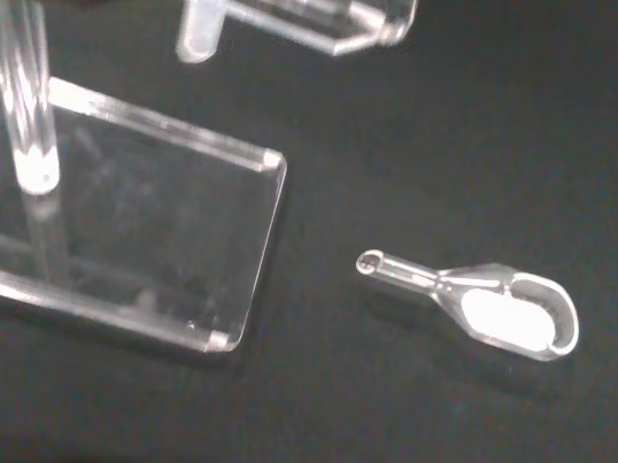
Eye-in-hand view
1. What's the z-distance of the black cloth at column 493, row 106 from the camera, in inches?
15.2in.
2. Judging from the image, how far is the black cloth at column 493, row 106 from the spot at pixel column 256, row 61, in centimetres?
13.2cm.
